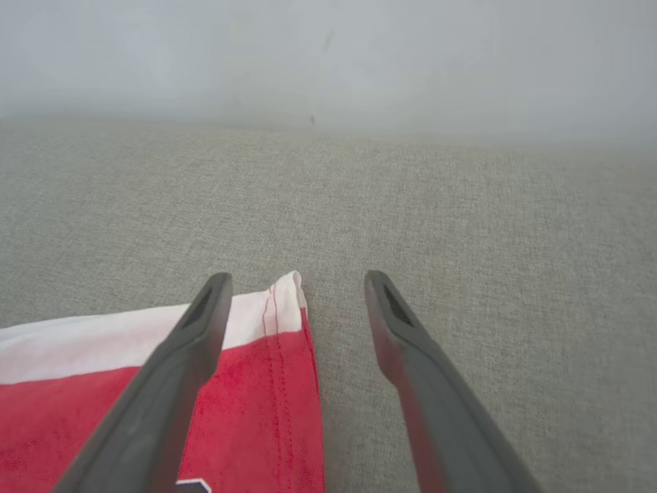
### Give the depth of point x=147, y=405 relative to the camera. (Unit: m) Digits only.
0.062

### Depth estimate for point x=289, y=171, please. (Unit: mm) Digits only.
230

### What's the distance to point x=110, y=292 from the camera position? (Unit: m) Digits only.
0.179

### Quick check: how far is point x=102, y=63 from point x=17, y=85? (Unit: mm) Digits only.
190

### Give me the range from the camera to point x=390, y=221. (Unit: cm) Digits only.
19.3

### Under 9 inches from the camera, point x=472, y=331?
Yes

